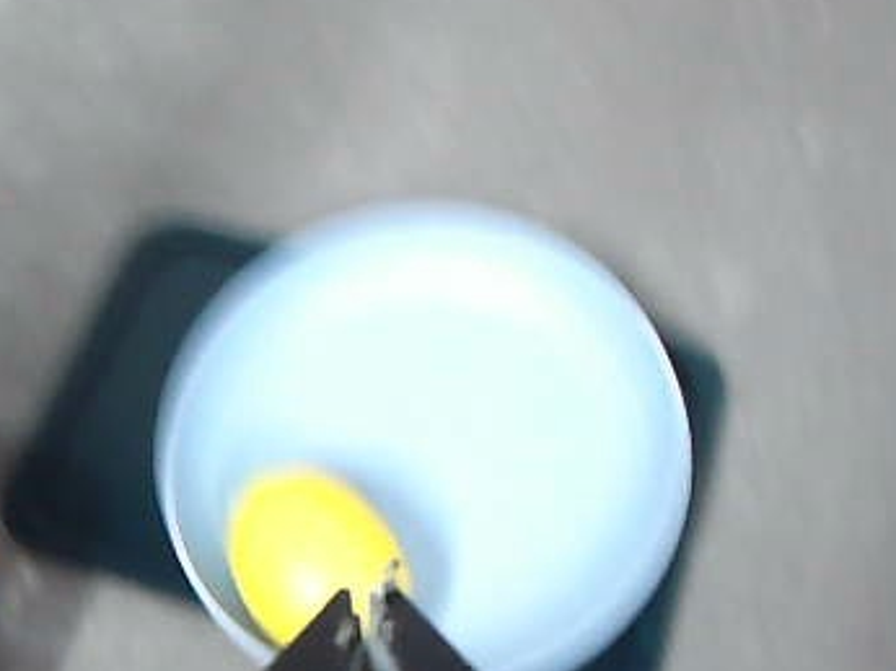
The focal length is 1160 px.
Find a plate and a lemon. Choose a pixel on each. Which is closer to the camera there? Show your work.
Plate: pixel (503, 397), depth ≈ 46.3 cm
Lemon: pixel (304, 542), depth ≈ 39.4 cm
Depths: 39.4 < 46.3
Answer: lemon
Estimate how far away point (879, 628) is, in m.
0.415
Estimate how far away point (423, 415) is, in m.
0.465
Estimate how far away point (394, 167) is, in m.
0.532
